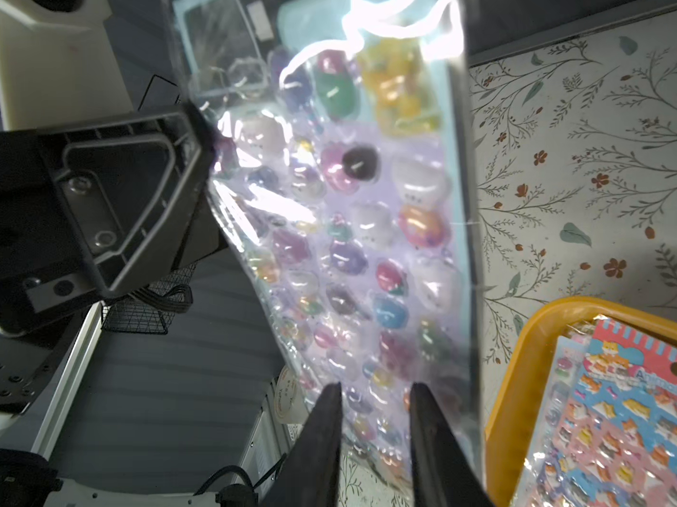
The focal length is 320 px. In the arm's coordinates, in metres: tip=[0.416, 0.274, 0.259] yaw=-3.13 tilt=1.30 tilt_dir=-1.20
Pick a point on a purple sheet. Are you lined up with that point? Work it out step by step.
Purple sheet: pixel (355, 186)
Spot straight below the gripper: (634, 447)
Gap right in the picture ≈ 0.036 m, after correcting for the viewing angle (in raw pixels, the point is left of the landing spot)
Gap up in the picture ≈ 0.034 m
Picture right, in the arm's axes = (cos(yaw), sin(yaw)) = (cos(-3.13), sin(-3.13)) = (-1.000, -0.012)
Picture up, in the arm's axes = (-sin(yaw), cos(yaw)) = (0.012, -1.000)
Move = gap right × picture right + gap up × picture up = 0.036 × (-1.000, -0.012) + 0.034 × (0.012, -1.000) = (-0.036, -0.034) m
Target = tip + move = (0.416, 0.274) + (-0.036, -0.034) = (0.380, 0.240) m
Distance to move = √((-0.036)² + (-0.034)²) = 0.050 m
Lined up (within 0.02 m)? 0.050 ≥ 0.02, so no
